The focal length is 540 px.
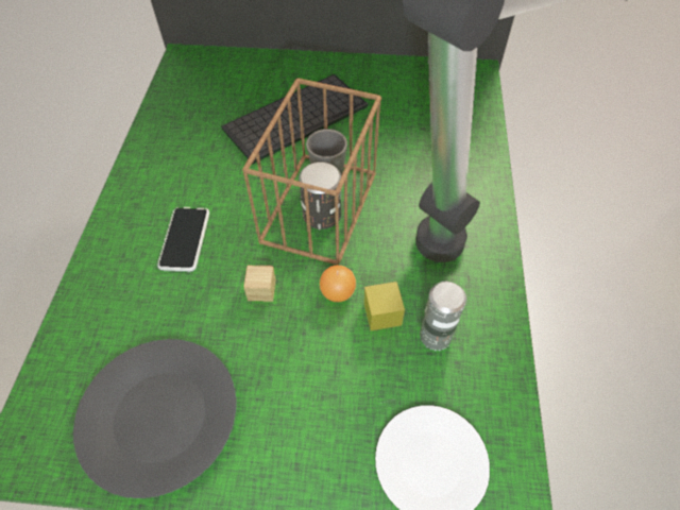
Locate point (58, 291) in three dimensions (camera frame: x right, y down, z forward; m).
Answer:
(-0.492, 0.064, 0.943)

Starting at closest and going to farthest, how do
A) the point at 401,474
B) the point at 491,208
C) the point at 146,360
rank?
the point at 401,474, the point at 146,360, the point at 491,208

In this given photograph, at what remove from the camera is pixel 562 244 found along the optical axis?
1738 mm

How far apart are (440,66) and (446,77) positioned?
0.016m

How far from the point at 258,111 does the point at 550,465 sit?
111.6 centimetres

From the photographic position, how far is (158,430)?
0.801 metres

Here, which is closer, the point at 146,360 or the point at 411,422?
the point at 411,422

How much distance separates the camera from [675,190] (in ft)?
6.119

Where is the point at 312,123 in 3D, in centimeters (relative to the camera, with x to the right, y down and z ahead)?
(-5.8, -28.2, 115.8)

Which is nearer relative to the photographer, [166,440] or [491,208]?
[166,440]

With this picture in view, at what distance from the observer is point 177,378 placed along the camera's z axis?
0.846m

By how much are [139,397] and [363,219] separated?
49.9cm

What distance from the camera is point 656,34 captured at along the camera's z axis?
238.2 cm

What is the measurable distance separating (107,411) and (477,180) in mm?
787

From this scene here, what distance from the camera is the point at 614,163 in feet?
6.369

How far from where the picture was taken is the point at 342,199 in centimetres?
105.9

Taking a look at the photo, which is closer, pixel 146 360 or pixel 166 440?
pixel 166 440

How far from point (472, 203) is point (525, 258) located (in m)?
0.927

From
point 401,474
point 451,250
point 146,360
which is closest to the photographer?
point 401,474

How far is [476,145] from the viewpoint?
3.746ft

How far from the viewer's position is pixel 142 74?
2246 mm

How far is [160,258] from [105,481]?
1.252 feet

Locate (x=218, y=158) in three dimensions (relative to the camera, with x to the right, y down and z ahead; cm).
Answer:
(-25.4, -20.1, 112.4)
